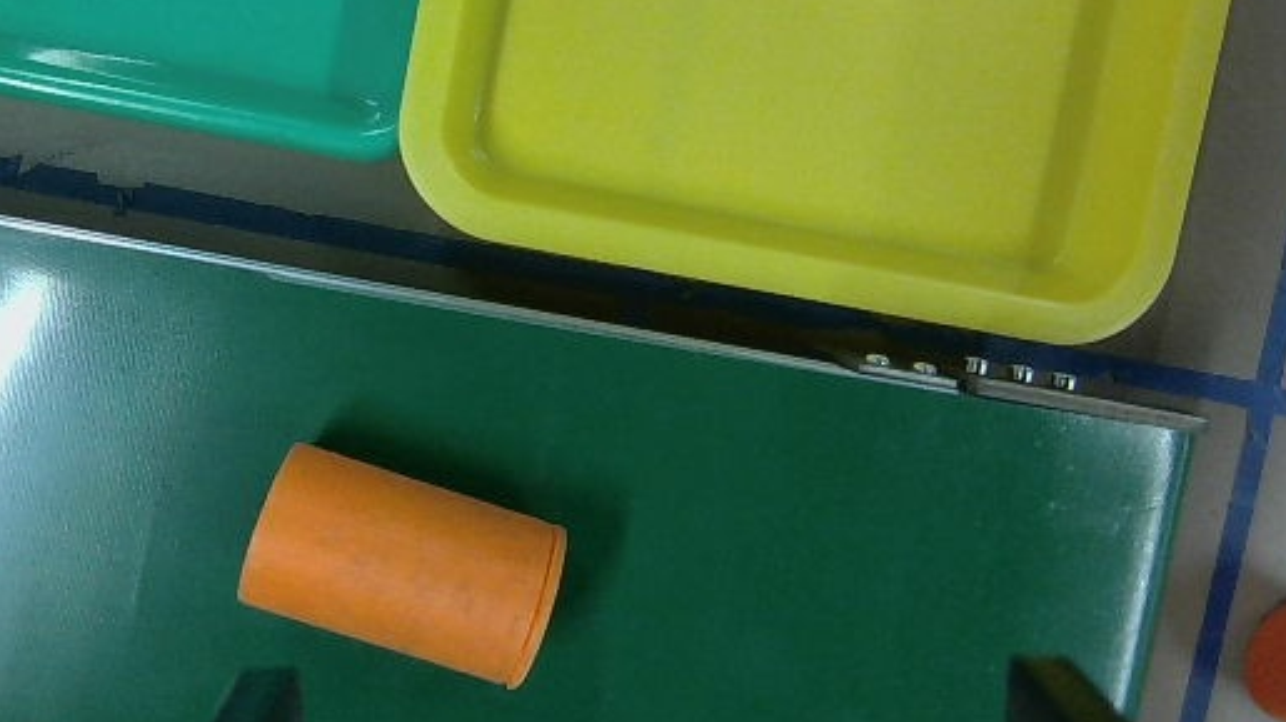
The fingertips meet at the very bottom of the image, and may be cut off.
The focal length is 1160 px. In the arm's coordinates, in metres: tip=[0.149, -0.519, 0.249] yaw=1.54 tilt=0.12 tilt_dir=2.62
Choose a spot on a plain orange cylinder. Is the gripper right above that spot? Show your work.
Plain orange cylinder: at (373, 555)
Spot straight below the gripper: (567, 464)
Gap right in the picture ≈ -0.054 m
Gap up in the picture ≈ -0.020 m
Picture right, in the arm's axes = (cos(yaw), sin(yaw)) = (cos(1.54), sin(1.54)) = (0.031, 1.000)
Picture up, in the arm's axes = (-sin(yaw), cos(yaw)) = (-1.000, 0.031)
Move = gap right × picture right + gap up × picture up = -0.054 × (0.031, 1.000) + (-0.020) × (-1.000, 0.031) = (0.018, -0.055) m
New position = tip + move = (0.149, -0.519) + (0.018, -0.055) = (0.167, -0.574) m
Distance to move = √(0.018² + (-0.055)²) = 0.058 m
Lined up (within 0.02 m)? 0.058 ≥ 0.02, so no
